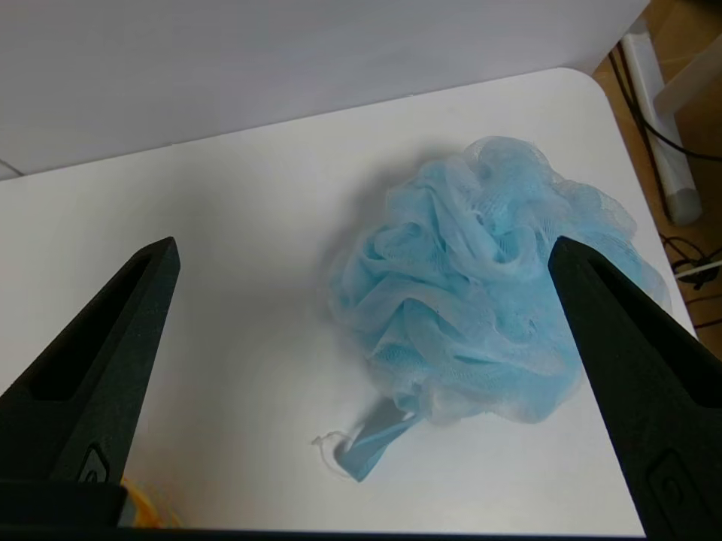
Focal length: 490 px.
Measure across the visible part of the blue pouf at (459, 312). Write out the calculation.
Physical span ≈ 11.2 cm
Endpoints: (377, 221), (550, 412)
Span in pixels = √((550 - 377)² + (412 - 221)²) = 258 px
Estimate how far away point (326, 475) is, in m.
0.280
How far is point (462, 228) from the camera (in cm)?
19.3
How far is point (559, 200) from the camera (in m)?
0.203
